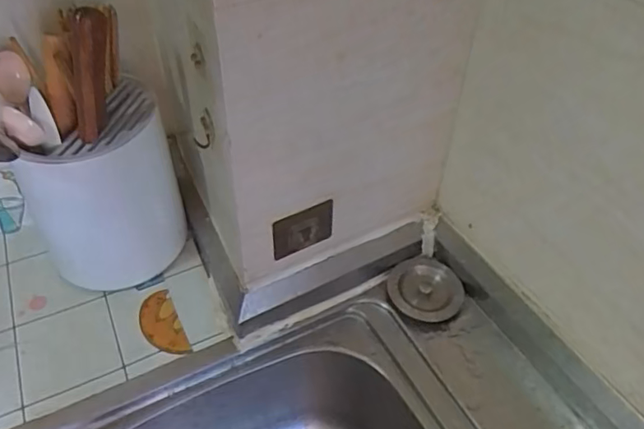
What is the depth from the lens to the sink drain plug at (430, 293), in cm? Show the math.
Edges: (386, 289), (464, 289)
Actual span parallel to the image plane ≈ 9.2 cm
Span in pixels = 464 - 386 = 78 px
Focal length ≈ 540 px
Depth = focal length · actual span / span in pixels = 540 · 9.2 / 78 = 63.7 cm
